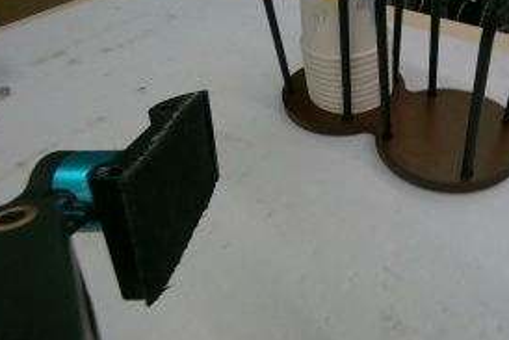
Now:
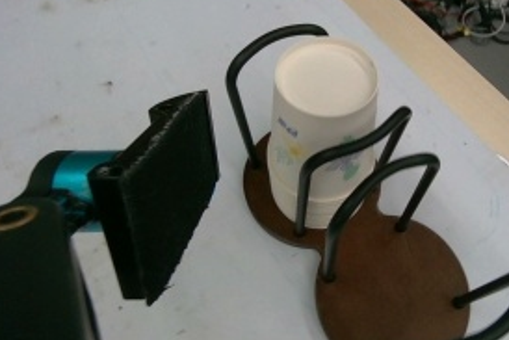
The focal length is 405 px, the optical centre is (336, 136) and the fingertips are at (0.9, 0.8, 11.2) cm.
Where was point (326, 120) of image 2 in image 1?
out of view
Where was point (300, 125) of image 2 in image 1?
out of view
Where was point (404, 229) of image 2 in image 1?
[435, 95]
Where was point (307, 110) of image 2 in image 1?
out of view
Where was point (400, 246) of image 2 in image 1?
[439, 104]
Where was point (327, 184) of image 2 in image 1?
[362, 35]
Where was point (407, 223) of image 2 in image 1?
[436, 90]
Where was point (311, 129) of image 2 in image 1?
out of view
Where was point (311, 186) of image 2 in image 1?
[350, 38]
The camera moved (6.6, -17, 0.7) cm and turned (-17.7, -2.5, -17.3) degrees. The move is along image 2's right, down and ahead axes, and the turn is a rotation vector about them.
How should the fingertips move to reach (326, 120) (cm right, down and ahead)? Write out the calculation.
In image 1: out of view, so can't triangulate
Estimated depth: about 19.0 cm
Right of the camera = (x - centre x) * depth / focal length = (326 - 336) * 19.0 / 405 = -0.5 cm
Down from the camera = (y - centre y) * depth / focal length = (120 - 136) * 19.0 / 405 = -0.8 cm
Offset = (right, down, depth) - fingertips = (-0.5, -0.8, 19.0) - (0.9, 0.8, 11.2) = (-1.4, -1.6, 7.8) cm
Would closing now pinch that exact spot? no
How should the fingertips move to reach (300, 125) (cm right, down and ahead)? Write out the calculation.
In image 1: out of view, so can't triangulate
Estimated depth: about 19.7 cm
Right of the camera = (x - centre x) * depth / focal length = (300 - 336) * 19.7 / 405 = -1.8 cm
Down from the camera = (y - centre y) * depth / focal length = (125 - 136) * 19.7 / 405 = -0.5 cm
Offset = (right, down, depth) - fingertips = (-1.8, -0.5, 19.7) - (0.9, 0.8, 11.2) = (-2.7, -1.3, 8.5) cm
Would closing now pinch that exact spot? no
